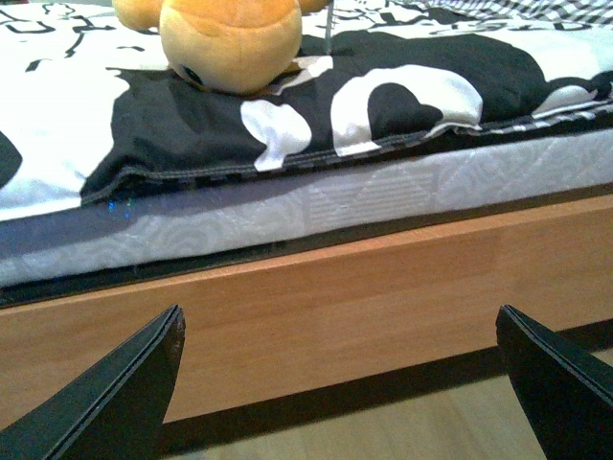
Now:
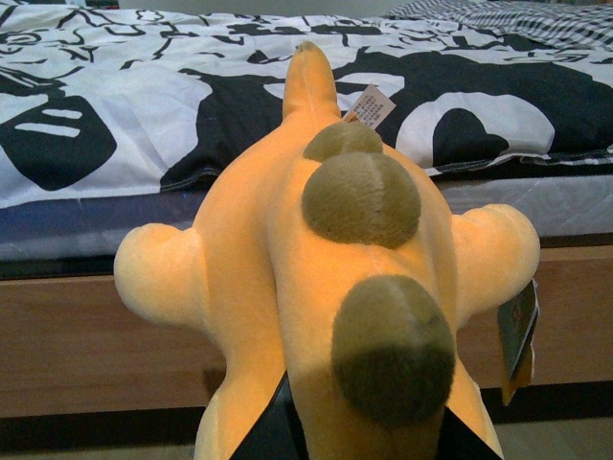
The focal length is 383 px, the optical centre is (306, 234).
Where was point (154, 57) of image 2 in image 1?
[66, 55]
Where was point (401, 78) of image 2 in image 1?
[329, 58]
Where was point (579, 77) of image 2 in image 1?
[500, 45]
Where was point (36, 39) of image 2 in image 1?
out of view
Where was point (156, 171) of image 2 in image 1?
[73, 182]
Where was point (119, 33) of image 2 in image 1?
[23, 30]
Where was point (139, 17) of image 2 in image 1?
[46, 12]
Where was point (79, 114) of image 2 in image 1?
out of view
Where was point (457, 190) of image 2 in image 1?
[397, 168]
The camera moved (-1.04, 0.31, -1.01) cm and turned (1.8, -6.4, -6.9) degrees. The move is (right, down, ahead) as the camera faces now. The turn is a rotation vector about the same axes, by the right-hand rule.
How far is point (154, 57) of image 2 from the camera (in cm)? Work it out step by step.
In image 1: (66, 55)
Lens distortion: small
Corrected for the turn = (66, 55) rotated by (-1.8, 6.4, 6.9) degrees = (145, 56)
Parallax in x = 145 - 154 = -9 px, too small to triangulate
Depth by eye ≈ 54.5 cm
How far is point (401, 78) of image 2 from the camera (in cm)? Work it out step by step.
In image 1: (329, 58)
Lens distortion: small
Corrected for the turn = (329, 58) rotated by (-1.8, 6.4, 6.9) degrees = (392, 76)
Parallax in x = 392 - 401 = -9 px, too small to triangulate
Depth by eye ≈ 33.0 cm
